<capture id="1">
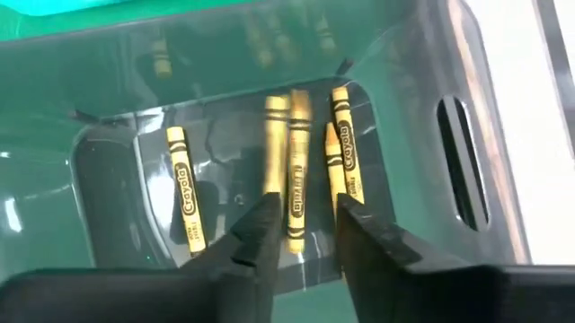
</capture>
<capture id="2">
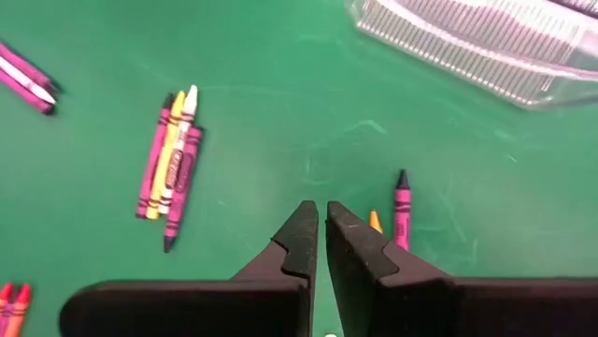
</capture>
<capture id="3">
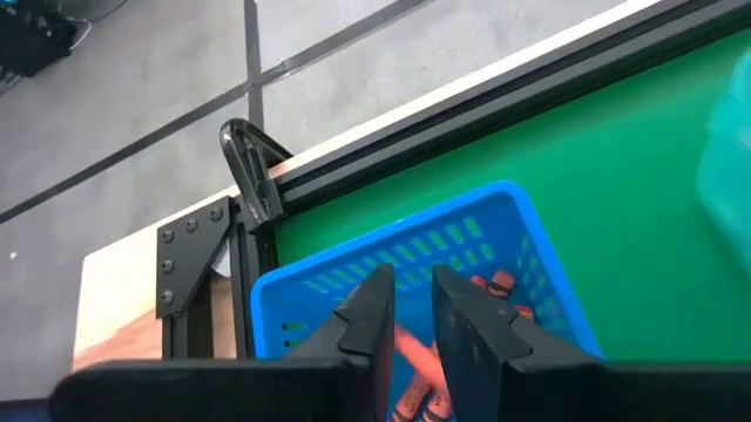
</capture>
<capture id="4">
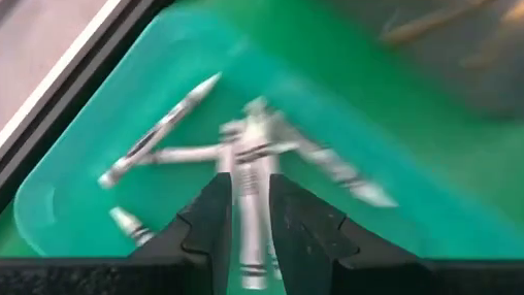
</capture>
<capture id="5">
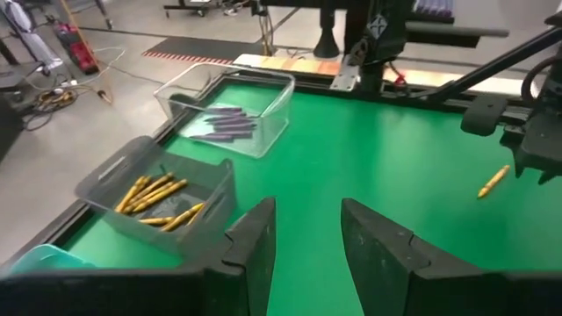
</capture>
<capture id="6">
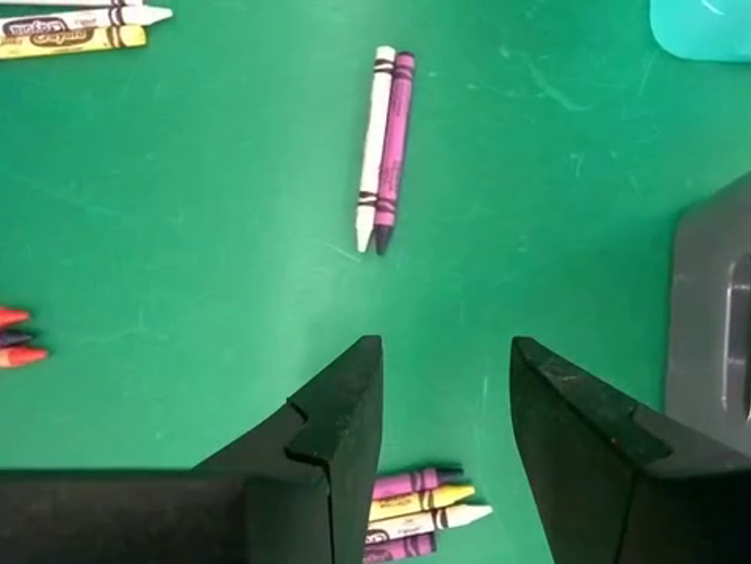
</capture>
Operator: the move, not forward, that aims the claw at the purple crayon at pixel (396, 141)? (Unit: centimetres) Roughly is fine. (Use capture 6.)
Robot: I'd say 2 cm to the left and 3 cm up.
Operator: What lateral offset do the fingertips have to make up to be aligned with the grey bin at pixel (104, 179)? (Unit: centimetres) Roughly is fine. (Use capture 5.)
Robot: 28 cm to the left to line up with the grey bin at pixel (104, 179).
